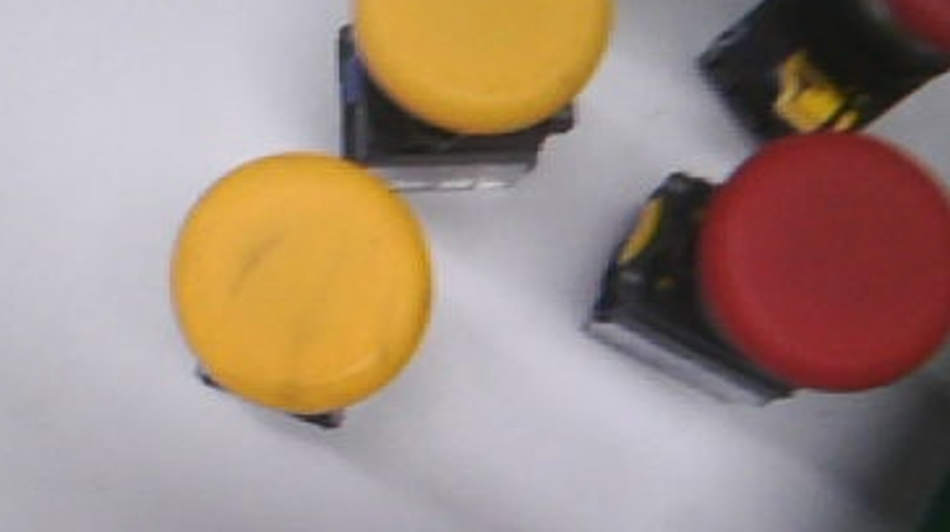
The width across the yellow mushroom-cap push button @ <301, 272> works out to 3.8cm.
